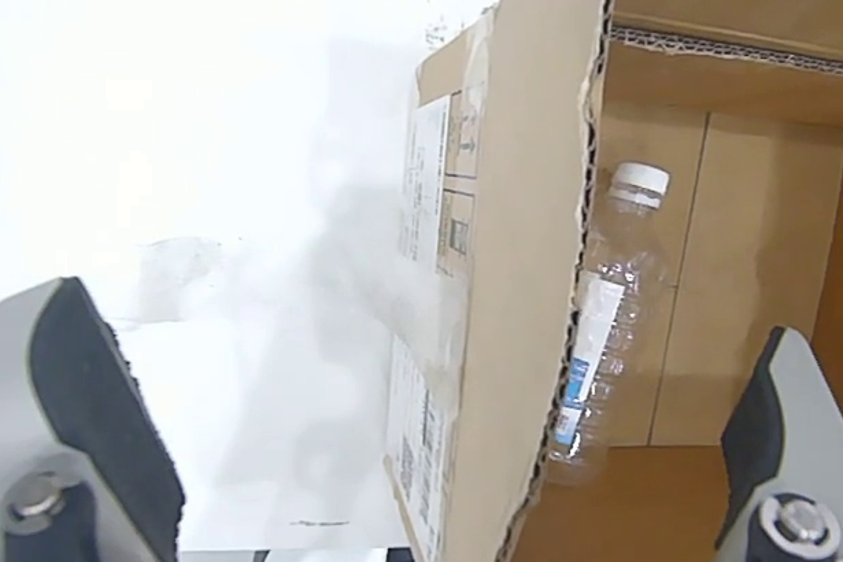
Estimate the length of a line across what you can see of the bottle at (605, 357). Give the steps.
True size: about 18.1 cm
Opposite edges: (583, 481), (642, 163)
Apparent size = sqrt((642 - 583)^2 + (481 - 163)^2) = 323 px
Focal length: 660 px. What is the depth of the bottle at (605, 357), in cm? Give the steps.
Distance = focal length * true size / apparent size = 660 * 18.1 / 323 = 37.0 cm
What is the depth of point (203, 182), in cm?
35.1
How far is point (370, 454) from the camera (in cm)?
40.9
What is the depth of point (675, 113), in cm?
39.6
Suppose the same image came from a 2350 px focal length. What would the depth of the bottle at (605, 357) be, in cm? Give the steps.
Distance = focal length * true size / apparent size = 2350 * 18.1 / 323 = 131.7 cm
